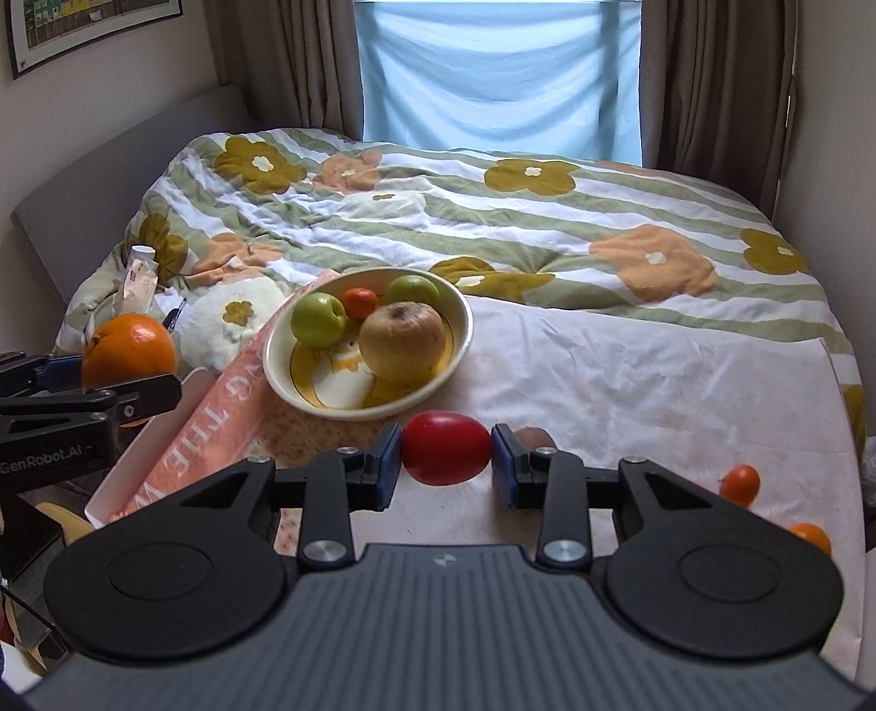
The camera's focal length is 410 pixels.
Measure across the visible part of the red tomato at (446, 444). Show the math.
Actual size: about 2.6 cm
Endpoints: (446, 411), (446, 485)
Size in the image = 485 - 411 = 74 px
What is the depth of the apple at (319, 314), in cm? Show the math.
Actual size: about 5.5 cm
Endpoints: (314, 347), (323, 292)
Size in the image = sqrt((323 - 314)^2 + (347 - 292)^2) = 56 px
Depth = focal length * actual size / size in the image = 410 * 5.5 / 56 = 40.3 cm
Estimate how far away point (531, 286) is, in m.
0.74
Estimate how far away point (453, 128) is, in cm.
153.5
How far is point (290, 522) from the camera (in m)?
0.27
